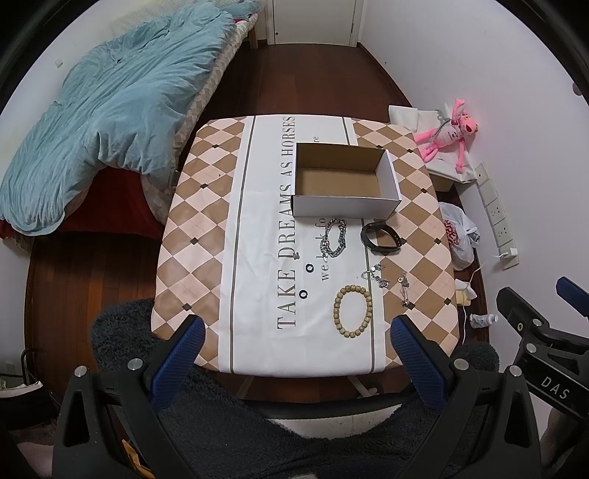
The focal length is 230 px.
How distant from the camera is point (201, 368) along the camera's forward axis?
30.9cm

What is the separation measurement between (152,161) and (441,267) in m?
0.63

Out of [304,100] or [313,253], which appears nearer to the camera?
[313,253]

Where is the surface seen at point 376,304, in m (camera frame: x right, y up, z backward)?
(0.133, -0.088, -0.348)

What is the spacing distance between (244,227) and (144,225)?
16.10 inches

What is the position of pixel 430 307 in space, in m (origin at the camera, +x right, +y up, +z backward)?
(0.239, -0.101, -0.344)

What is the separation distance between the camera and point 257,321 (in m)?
0.34

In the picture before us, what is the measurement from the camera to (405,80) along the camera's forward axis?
1.06 m

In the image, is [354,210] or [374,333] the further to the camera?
[354,210]

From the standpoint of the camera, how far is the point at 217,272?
36.4 cm

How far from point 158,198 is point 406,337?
0.59 metres

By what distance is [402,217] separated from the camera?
40.2 cm

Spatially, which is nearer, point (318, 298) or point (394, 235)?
point (318, 298)

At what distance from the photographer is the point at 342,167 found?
16.90 inches

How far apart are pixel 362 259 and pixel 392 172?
16.2cm

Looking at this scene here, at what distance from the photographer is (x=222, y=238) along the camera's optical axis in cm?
38.5

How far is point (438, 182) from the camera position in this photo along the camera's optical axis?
0.82 meters
